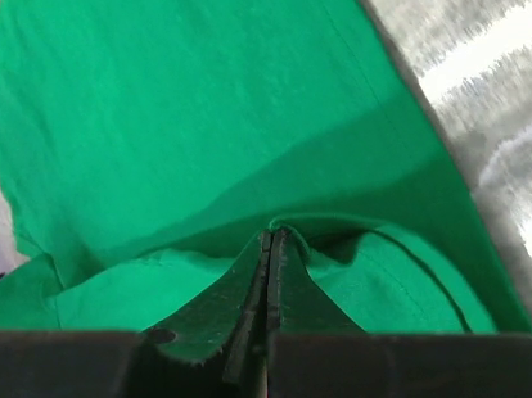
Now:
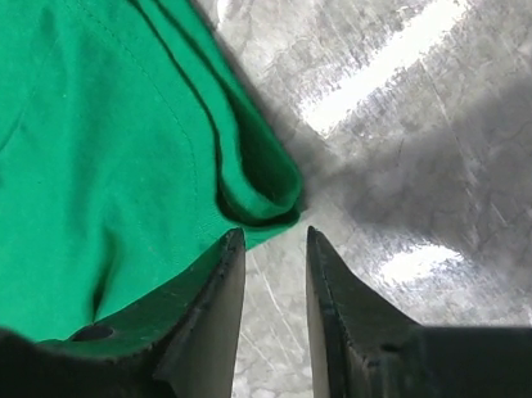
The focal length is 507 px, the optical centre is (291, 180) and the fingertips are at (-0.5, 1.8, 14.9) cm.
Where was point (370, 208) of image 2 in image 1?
out of view
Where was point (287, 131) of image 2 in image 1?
[528, 288]
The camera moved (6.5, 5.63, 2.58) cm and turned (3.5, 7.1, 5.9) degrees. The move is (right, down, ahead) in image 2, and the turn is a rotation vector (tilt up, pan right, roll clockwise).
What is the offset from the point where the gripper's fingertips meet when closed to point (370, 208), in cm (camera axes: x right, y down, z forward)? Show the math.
Match in image 1: out of view, so can't triangulate
Depth ≈ 14.9 cm
Right of the camera = (x − centre x) × depth / focal length = (370 − 291) × 14.9 / 507 = 2.3 cm
Down from the camera = (y − centre y) × depth / focal length = (208 − 180) × 14.9 / 507 = 0.8 cm
Offset = (right, down, depth) − fingertips = (2.3, 0.8, 14.9) − (-0.5, 1.8, 14.9) = (2.8, -1.0, 0.0) cm
Between the fingers? maybe
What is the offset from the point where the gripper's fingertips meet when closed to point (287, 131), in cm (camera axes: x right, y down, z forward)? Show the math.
Match in image 1: (528, 288)
Lens distortion: small
With the camera's turn undone = (528, 288) rotated by (-3.5, -7.1, -5.9) degrees = (469, 294)
Disparity in x = 469 − 287 = 182 px
Pixels from centre = 469 − 291 = 178 px
Depth = (focal length × move right − pixels from centre × move ahead) / disparity = (507 × 6.5 − 178 × 2.58) / 182 = (3295.5 − 459.24) / 182 = 2836.26 / 182 = 15.6 cm
Right of the camera = (x − centre x) × depth / focal length = (287 − 291) × 15.6 / 507 = -0.1 cm
Down from the camera = (y − centre y) × depth / focal length = (131 − 180) × 15.6 / 507 = -1.5 cm
Offset = (right, down, depth) − fingertips = (-0.1, -1.5, 15.6) − (-0.5, 1.8, 14.9) = (0.4, -3.3, 0.7) cm
Between the fingers? no
